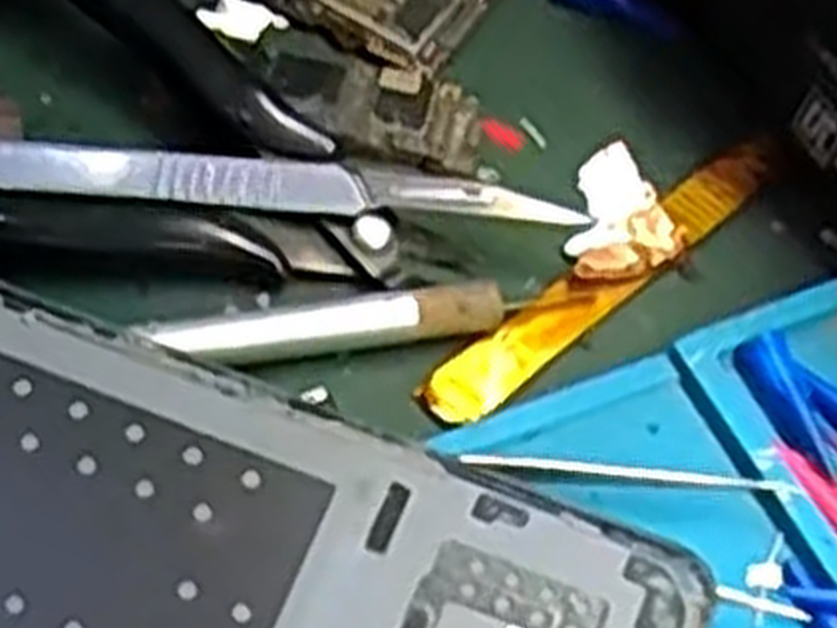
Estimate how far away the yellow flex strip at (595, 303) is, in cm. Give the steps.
Edge pixels: (431, 415), (774, 152)
Real size: about 7.6 cm
Size in the image = sqrt((774 - 431)^2 + (415 - 152)^2) = 432 px
Focal length: about 1420 px
Distance from the camera = focal length * real size / size in the image = 1420 * 7.6 / 432 = 25.0 cm
